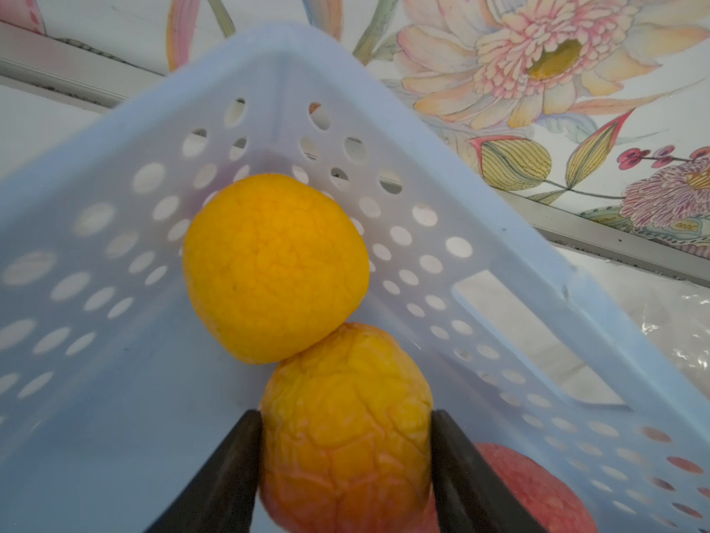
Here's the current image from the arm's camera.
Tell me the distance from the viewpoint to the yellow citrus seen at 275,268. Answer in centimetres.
8.2 cm
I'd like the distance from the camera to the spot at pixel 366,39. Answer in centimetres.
14.9 cm
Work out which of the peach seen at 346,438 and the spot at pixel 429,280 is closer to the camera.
the peach seen at 346,438
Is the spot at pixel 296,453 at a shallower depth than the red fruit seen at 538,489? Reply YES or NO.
YES
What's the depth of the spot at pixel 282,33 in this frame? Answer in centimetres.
7.9 cm
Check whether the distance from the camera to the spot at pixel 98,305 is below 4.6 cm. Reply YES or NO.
NO
